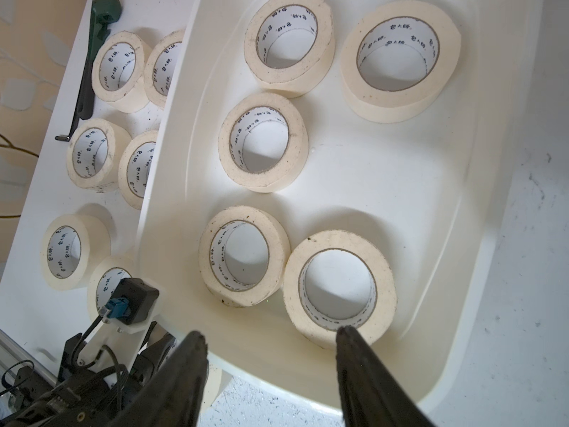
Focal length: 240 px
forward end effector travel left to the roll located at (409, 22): 26 centimeters
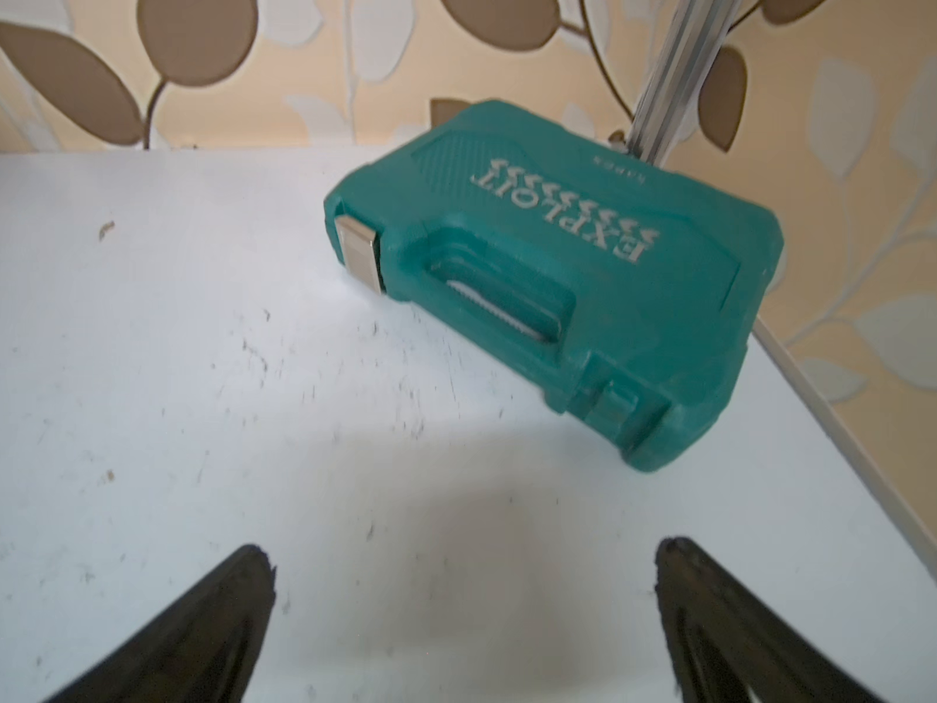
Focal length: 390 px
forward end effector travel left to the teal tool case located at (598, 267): 15 centimeters
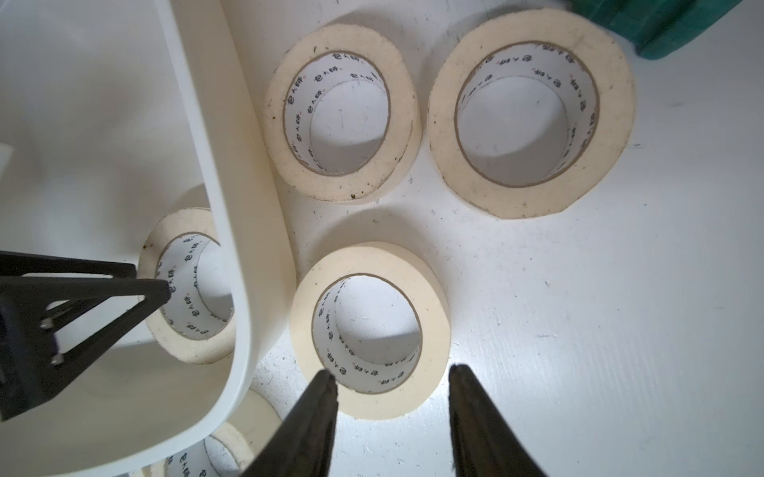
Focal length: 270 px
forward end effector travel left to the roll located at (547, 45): 13 centimeters
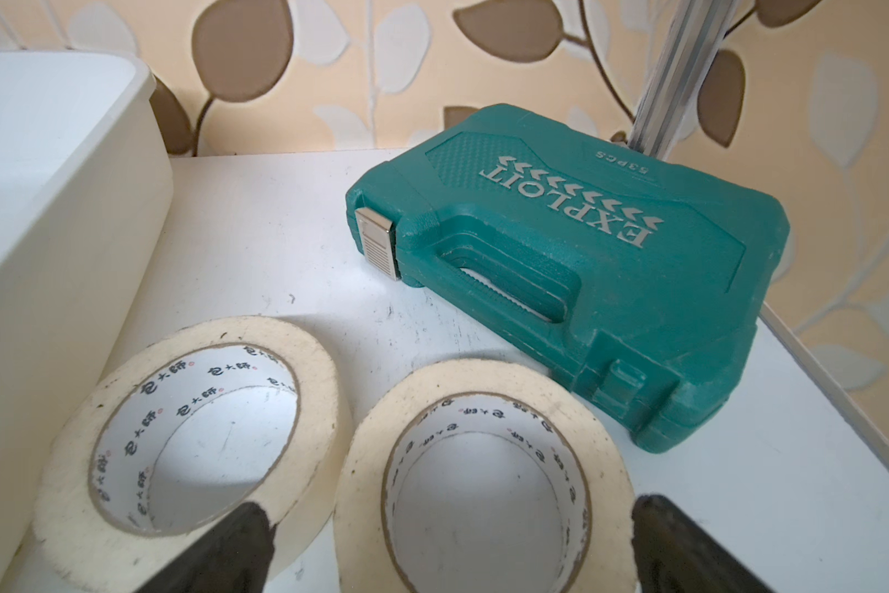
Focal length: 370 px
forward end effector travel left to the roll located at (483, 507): 6 centimeters
